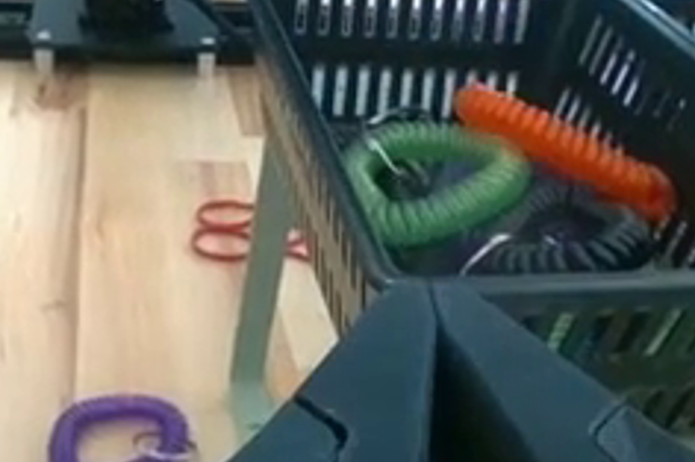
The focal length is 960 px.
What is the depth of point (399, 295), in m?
0.10
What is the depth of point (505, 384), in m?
0.08
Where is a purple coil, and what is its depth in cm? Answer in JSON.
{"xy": [95, 413], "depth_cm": 37.8}
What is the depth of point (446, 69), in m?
0.29
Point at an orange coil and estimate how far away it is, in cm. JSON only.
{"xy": [493, 110], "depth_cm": 23.7}
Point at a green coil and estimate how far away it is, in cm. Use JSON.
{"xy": [413, 222], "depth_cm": 21.6}
